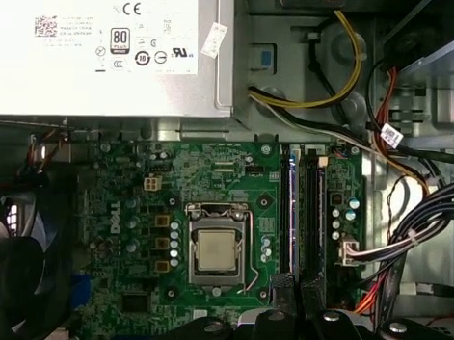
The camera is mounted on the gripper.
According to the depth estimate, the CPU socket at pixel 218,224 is 30.6 cm from the camera.
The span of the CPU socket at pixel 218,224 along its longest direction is 6.6 cm.
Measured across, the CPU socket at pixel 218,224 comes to 4.4 cm.
